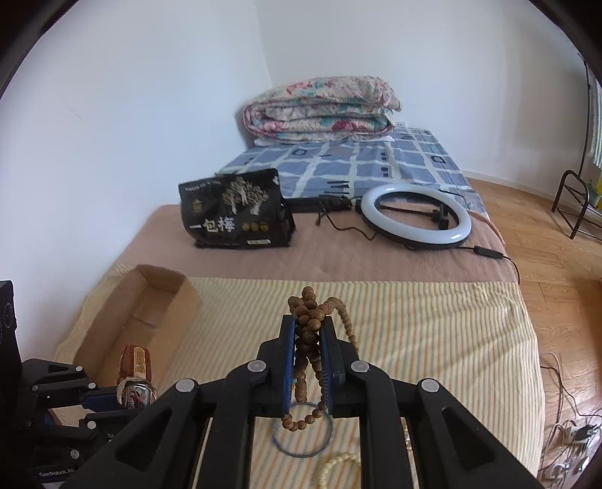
Query: i need the depth for the surface at (409, 190)
Give it in centimetres.
Result: 52.1 cm
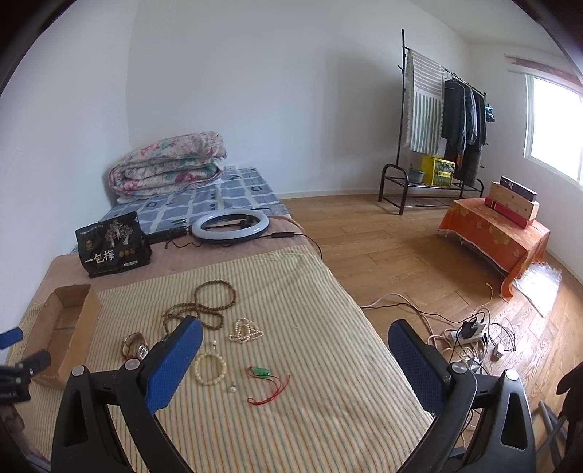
Query: i need the depth for the surface at (311, 291)
Give it in centimetres.
Result: 46.8 cm
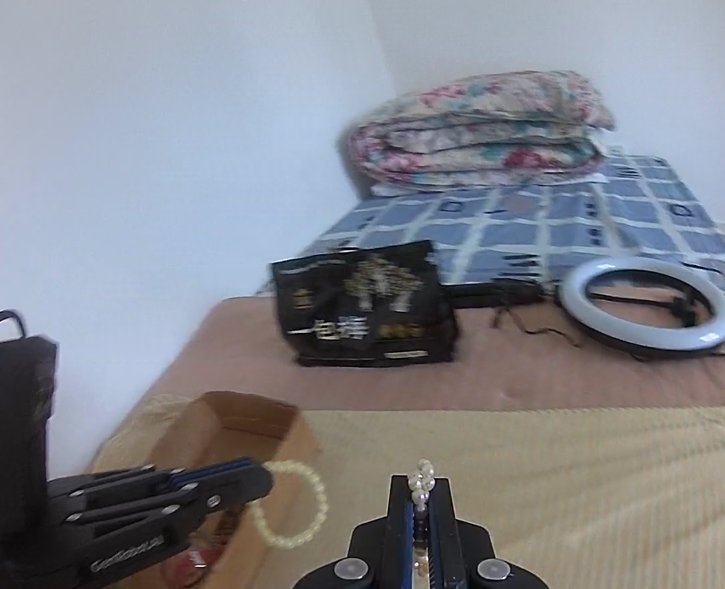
Query: i need the depth for the surface at (165, 64)
Give it in centimetres.
Result: 69.2 cm
